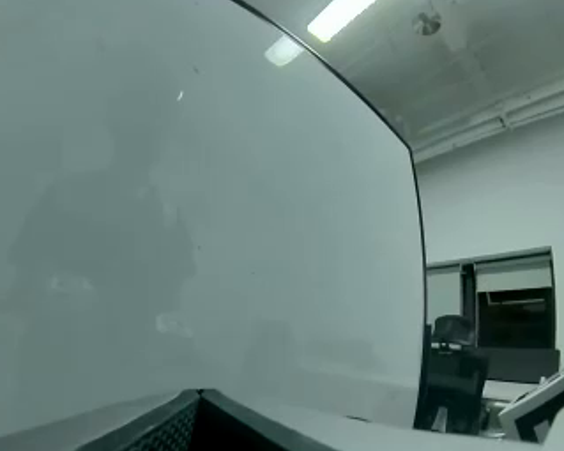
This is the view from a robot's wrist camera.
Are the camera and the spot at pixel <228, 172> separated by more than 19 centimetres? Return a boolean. true
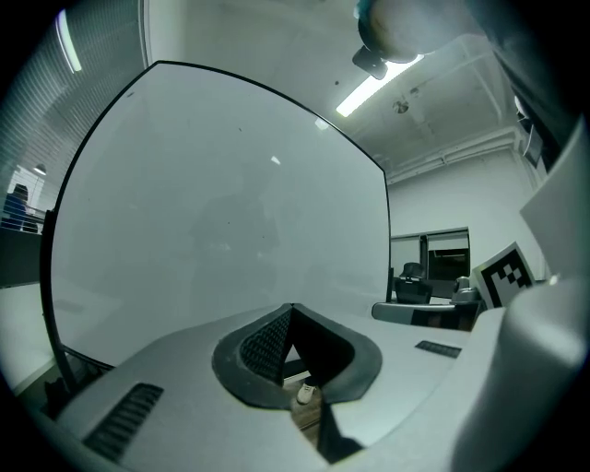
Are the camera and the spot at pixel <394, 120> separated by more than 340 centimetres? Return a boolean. false
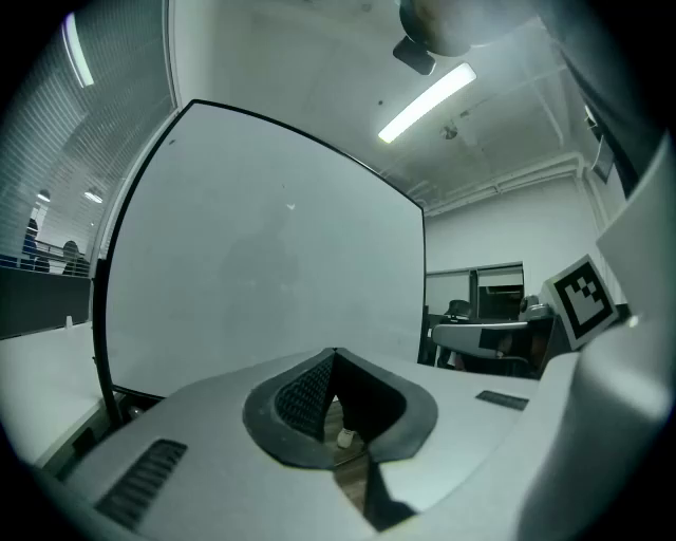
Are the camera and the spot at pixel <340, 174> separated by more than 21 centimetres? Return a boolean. true
